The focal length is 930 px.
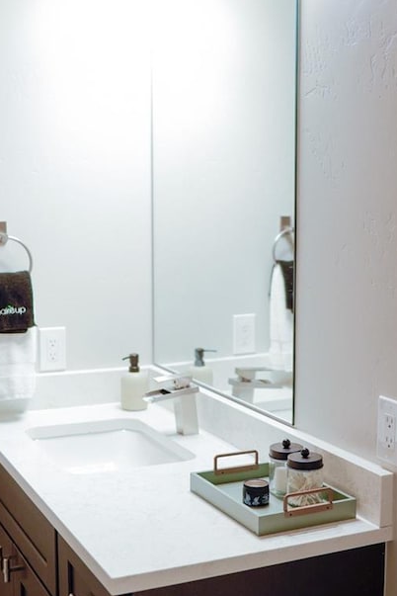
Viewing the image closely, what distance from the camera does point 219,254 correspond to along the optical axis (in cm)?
240

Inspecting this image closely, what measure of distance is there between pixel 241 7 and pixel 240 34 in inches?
2.4

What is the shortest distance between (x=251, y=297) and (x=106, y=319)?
0.63m

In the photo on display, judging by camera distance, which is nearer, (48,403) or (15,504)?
(15,504)

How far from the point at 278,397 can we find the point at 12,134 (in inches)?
41.6

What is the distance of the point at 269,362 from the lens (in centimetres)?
215

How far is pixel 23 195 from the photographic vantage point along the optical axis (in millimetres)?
2565

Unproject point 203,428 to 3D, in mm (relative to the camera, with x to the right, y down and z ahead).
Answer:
(14, 341, 2434)

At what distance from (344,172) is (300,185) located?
158mm

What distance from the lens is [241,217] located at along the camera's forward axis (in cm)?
228

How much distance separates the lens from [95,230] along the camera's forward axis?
267cm

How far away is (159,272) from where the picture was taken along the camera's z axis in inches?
107

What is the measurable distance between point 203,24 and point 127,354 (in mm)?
975

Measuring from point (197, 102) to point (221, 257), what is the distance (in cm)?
43

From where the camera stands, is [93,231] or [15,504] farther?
[93,231]

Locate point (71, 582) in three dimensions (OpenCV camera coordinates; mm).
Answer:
(-247, 553, 1807)

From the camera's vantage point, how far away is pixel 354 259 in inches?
71.9

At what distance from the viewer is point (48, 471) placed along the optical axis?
81.4 inches

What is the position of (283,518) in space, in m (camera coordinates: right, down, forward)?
(0.16, 0.40, 1.71)

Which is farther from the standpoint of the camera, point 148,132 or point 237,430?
point 148,132

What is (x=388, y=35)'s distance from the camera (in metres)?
1.68
